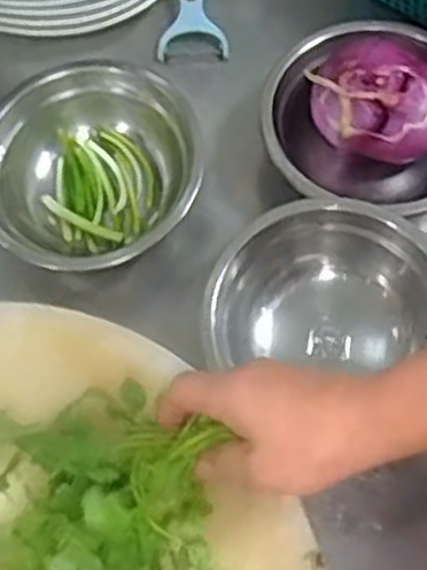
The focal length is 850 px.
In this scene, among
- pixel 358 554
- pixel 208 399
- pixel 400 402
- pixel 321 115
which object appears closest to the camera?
pixel 400 402

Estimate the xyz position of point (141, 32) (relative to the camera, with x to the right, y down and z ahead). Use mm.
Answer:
(-64, -225, 742)

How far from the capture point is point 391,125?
62.4 cm

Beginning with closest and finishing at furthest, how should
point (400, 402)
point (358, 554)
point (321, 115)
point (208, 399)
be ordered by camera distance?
point (400, 402), point (208, 399), point (358, 554), point (321, 115)

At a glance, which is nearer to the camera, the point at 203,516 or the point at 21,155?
the point at 203,516

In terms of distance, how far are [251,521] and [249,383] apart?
0.10 meters

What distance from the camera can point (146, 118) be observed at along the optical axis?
66.9 centimetres

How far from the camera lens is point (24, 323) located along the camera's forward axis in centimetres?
54.9

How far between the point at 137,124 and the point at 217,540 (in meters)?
0.33

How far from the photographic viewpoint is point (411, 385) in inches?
16.58

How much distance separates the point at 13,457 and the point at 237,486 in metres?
0.13

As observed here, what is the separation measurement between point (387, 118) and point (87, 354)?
27.7 centimetres

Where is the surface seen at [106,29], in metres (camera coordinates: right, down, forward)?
(-0.096, -0.227, 0.741)

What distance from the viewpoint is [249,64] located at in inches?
28.74

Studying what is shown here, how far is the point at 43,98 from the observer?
633mm

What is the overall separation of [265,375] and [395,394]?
0.07m

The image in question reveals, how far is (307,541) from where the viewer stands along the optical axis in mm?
503

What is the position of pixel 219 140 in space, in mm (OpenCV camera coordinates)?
(5, -116, 677)

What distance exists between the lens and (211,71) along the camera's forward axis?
729 millimetres

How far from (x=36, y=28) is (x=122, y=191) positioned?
0.17m

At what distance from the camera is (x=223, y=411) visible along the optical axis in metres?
0.46

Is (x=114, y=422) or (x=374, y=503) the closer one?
(x=114, y=422)
